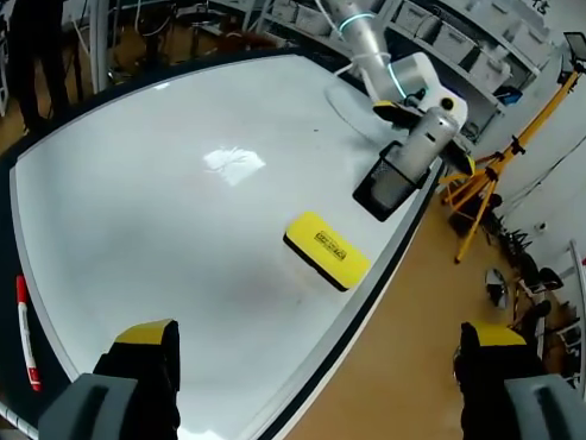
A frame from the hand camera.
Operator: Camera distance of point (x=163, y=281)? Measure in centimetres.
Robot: 25.1 centimetres.
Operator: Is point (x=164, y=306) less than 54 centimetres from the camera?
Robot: Yes.
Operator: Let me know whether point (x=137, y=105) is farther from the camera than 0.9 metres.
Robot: No.
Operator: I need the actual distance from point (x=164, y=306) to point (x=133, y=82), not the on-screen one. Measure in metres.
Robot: 0.499 metres.
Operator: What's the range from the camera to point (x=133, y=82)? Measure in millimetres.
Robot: 424 millimetres.
